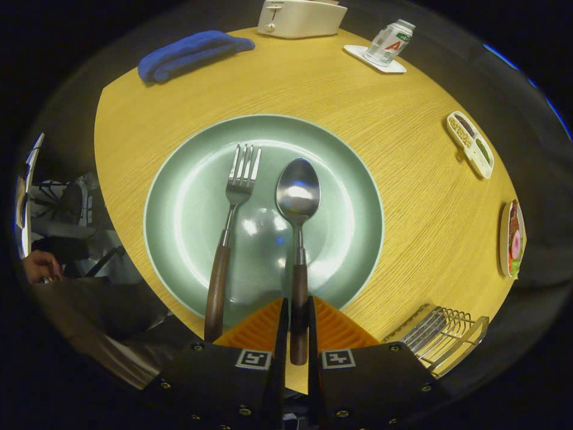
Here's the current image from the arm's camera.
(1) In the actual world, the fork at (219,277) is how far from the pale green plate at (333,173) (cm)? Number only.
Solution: 15
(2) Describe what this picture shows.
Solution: A gripper reaches over a wood-grain table set with a green plate holding a fork and a spoon, with a blue cloth and other tableware items around it.
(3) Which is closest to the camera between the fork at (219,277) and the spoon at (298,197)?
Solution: fork
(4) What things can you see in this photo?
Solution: There is a green plate with a fork and a spoon, a blue cloth, a toaster-like appliance, a can, a wire rack, and some small dishes on a table.
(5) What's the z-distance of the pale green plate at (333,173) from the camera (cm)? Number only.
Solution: 18
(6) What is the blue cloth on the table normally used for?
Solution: Wiping or drying things
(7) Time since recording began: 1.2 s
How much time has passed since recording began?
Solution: 1.2 seconds have passed since recording began.
